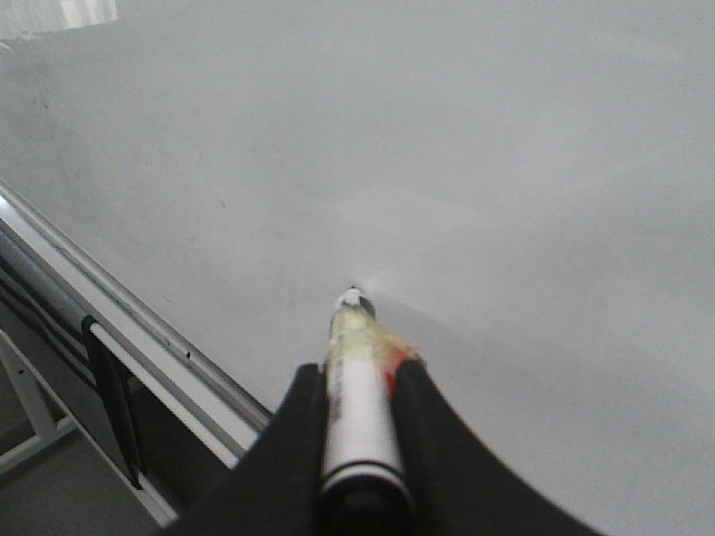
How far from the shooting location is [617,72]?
12.3 cm

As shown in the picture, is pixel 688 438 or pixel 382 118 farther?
pixel 382 118

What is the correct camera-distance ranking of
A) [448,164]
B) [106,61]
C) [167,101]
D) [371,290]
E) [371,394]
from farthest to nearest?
[106,61], [167,101], [371,290], [448,164], [371,394]

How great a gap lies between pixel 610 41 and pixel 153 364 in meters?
0.382

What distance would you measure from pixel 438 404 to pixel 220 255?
204mm

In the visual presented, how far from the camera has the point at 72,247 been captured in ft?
1.433

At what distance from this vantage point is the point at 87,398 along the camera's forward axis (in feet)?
2.080

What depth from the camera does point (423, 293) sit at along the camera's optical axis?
0.625 feet

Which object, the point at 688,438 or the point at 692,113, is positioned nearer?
the point at 692,113

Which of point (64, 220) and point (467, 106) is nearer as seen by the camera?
point (467, 106)

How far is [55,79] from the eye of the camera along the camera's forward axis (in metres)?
0.335

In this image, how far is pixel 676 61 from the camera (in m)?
0.115

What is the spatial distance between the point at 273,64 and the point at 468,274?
0.101 m

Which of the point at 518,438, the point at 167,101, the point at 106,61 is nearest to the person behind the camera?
the point at 518,438

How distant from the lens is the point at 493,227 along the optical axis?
0.160 meters

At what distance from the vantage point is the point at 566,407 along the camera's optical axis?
0.168 metres

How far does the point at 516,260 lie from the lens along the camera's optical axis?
0.523 feet

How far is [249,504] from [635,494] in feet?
0.469

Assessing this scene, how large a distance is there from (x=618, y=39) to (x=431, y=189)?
6.6cm

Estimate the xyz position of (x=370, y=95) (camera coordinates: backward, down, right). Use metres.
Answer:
(-0.171, -0.050, 0.003)

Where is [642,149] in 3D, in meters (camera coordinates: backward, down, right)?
(-0.125, -0.024, 0.064)

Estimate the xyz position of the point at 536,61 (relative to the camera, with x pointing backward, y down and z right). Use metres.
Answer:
(-0.134, -0.047, 0.042)

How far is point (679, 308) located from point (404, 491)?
0.304ft
